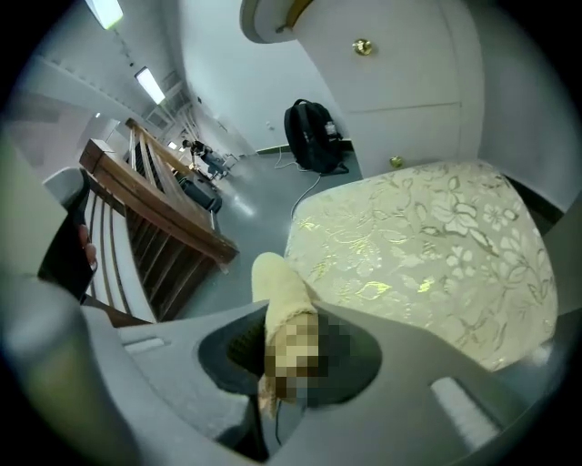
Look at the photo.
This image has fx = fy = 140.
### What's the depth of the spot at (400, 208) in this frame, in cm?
about 12.9 centimeters

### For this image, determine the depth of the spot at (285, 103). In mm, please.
about 948 millimeters

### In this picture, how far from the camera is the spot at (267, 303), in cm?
about 9.5 centimeters

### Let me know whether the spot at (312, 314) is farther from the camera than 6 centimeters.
yes

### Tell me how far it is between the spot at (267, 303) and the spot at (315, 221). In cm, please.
about 13.5 centimeters

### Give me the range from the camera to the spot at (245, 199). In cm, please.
about 164.4 centimeters

